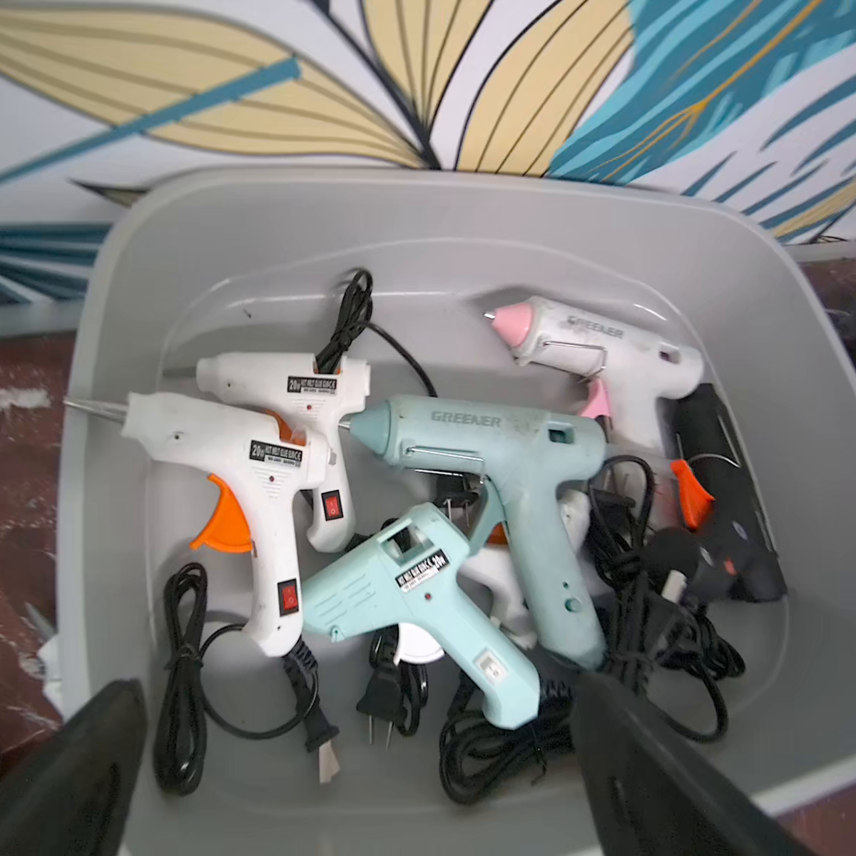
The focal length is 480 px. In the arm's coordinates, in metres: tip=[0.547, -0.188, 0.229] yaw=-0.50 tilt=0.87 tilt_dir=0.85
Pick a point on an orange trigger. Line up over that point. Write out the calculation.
Orange trigger: at (225, 533)
Spot straight below the gripper: (282, 654)
Gap right in the picture ≈ -0.031 m
Gap up in the picture ≈ 0.053 m
Picture right, in the arm's axes = (cos(yaw), sin(yaw)) = (cos(-0.50), sin(-0.50)) = (0.878, -0.479)
Picture up, in the arm's axes = (-sin(yaw), cos(yaw)) = (0.479, 0.878)
Move = gap right × picture right + gap up × picture up = -0.031 × (0.878, -0.479) + 0.053 × (0.479, 0.878) = (-0.002, 0.061) m
New position = tip + move = (0.547, -0.188) + (-0.002, 0.061) = (0.545, -0.127) m
Distance to move = √((-0.002)² + 0.061²) = 0.061 m
Already lined up (within 0.02 m)? 0.061 ≥ 0.02, so no
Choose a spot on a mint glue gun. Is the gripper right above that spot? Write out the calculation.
Mint glue gun: at (381, 586)
Spot straight below the gripper: (282, 654)
Gap right in the picture ≈ 0.049 m
Gap up in the picture ≈ 0.030 m
Picture right, in the arm's axes = (cos(yaw), sin(yaw)) = (cos(-0.50), sin(-0.50)) = (0.878, -0.479)
Picture up, in the arm's axes = (-sin(yaw), cos(yaw)) = (0.479, 0.878)
Move = gap right × picture right + gap up × picture up = 0.049 × (0.878, -0.479) + 0.030 × (0.479, 0.878) = (0.057, 0.003) m
New position = tip + move = (0.547, -0.188) + (0.057, 0.003) = (0.604, -0.185) m
Distance to move = √(0.057² + 0.003²) = 0.057 m
Lined up (within 0.02 m)? 0.057 ≥ 0.02, so no
